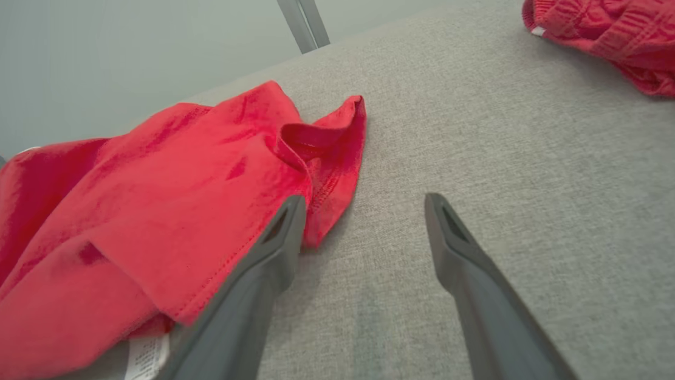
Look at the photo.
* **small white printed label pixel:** (145, 359)
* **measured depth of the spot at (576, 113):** 6 inches.
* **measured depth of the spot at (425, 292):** 5 inches.
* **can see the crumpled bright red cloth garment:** Yes.
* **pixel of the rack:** Not in the image.
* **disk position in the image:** No disk in this image.
